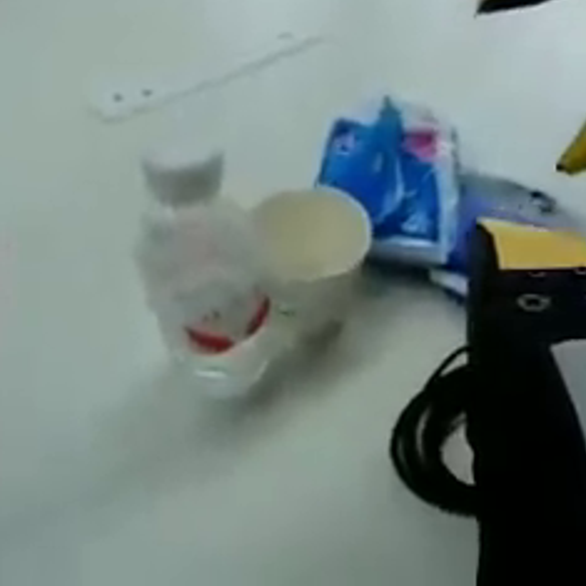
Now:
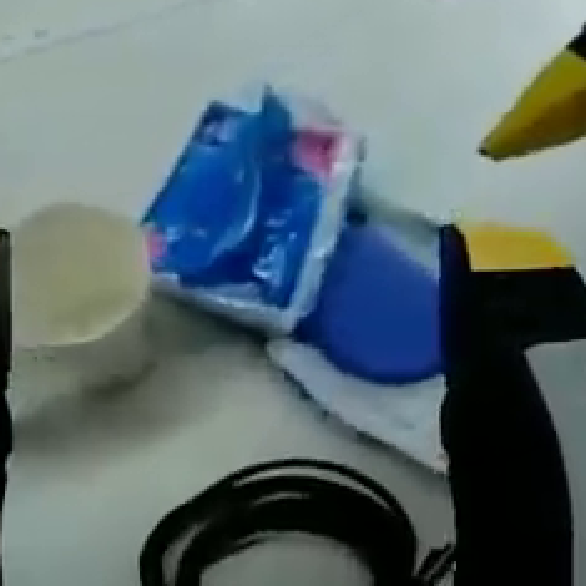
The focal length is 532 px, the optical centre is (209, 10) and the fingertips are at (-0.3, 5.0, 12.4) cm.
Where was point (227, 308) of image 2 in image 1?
[395, 254]
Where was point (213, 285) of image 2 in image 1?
[387, 237]
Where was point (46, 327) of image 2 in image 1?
[300, 267]
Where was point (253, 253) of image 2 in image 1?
[402, 215]
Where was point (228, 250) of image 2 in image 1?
[390, 213]
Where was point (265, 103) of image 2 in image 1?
[383, 111]
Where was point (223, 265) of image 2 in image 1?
[388, 224]
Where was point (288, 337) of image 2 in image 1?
[442, 267]
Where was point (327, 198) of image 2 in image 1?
[441, 172]
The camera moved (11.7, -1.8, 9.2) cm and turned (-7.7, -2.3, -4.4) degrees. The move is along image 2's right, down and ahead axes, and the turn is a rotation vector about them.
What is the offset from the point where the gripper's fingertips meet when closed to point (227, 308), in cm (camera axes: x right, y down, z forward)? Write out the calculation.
In image 1: (395, 254)
Lens distortion: too large to triangulate
Depth by eye ~ 21.9 cm
Right of the camera ~ 0.8 cm
Down from the camera ~ 13.9 cm
From the fingertips = (right, down, depth) - fingertips = (0.8, 13.9, 21.9) - (-0.3, 5.0, 12.4) = (1.1, 8.9, 9.5) cm
If I closed now, would that point be between the fingertips? no
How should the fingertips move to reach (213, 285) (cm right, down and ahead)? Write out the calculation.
In image 1: (387, 237)
Lens distortion: too large to triangulate
Depth by eye ~ 23.1 cm
Right of the camera ~ 0.2 cm
Down from the camera ~ 13.2 cm
From the fingertips = (right, down, depth) - fingertips = (0.2, 13.2, 23.1) - (-0.3, 5.0, 12.4) = (0.5, 8.2, 10.7) cm
If I closed now, would that point be between the fingertips? no
